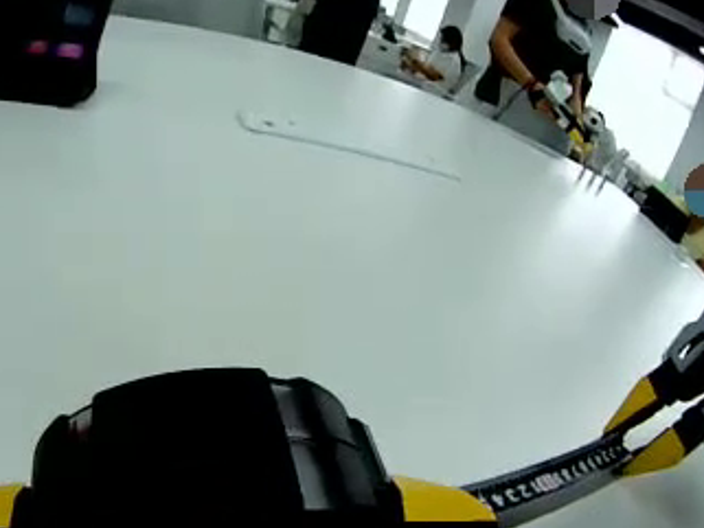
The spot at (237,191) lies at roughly 35 centimeters from the camera.
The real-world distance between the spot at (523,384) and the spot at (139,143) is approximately 35 centimeters.
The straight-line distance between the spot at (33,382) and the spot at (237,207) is 20 centimeters.
